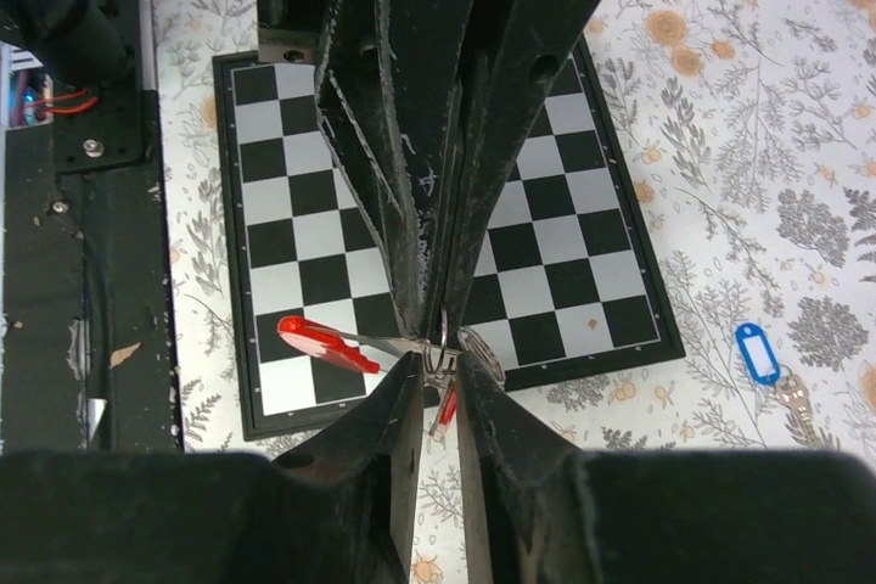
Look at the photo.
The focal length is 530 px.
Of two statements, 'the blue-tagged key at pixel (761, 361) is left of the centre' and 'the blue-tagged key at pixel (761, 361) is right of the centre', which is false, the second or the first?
the first
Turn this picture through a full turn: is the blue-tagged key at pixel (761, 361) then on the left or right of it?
right
